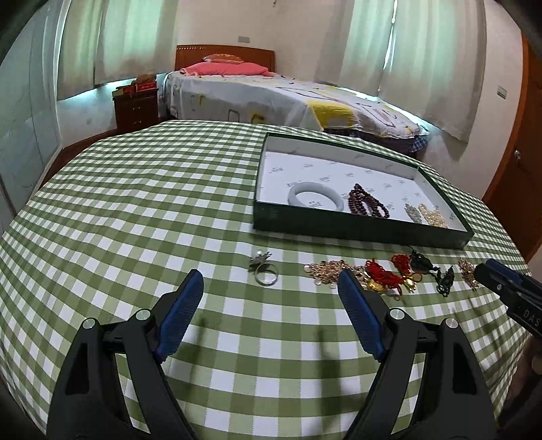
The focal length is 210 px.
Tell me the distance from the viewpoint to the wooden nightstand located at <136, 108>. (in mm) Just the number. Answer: 1461
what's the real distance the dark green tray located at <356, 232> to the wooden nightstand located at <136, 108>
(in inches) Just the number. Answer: 83.9
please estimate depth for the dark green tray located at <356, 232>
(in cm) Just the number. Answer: 20.5
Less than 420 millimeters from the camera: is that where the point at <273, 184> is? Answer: yes
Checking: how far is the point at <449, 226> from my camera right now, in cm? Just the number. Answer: 26.0
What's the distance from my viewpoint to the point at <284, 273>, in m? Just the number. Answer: 0.173
